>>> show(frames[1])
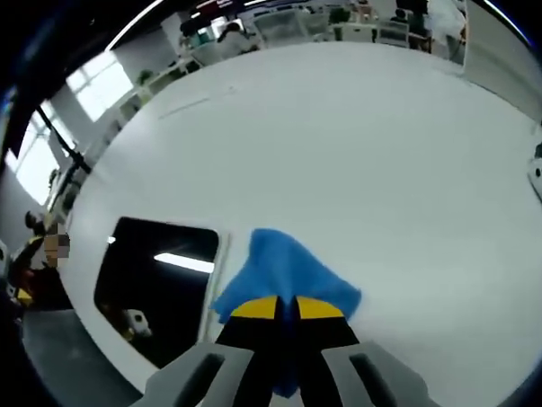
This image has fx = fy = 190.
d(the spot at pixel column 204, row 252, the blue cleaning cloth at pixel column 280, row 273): 85 mm
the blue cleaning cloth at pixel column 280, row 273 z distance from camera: 117 mm
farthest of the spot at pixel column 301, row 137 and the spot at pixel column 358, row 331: the spot at pixel column 301, row 137
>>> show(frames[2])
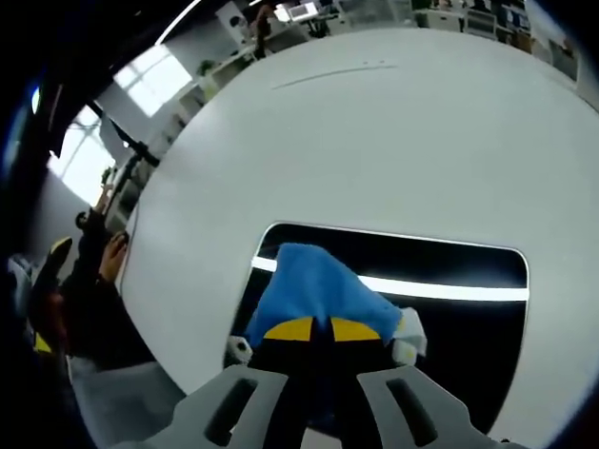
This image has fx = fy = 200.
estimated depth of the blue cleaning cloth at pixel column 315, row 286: 117 mm
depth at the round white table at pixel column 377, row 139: 193 mm
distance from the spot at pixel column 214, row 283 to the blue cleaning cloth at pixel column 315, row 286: 131 mm
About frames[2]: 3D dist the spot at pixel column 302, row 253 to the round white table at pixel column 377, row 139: 151 mm
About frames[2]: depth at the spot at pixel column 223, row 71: 2793 mm
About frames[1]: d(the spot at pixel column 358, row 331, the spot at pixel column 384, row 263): 56 mm
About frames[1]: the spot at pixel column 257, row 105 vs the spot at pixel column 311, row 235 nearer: the spot at pixel column 311, row 235
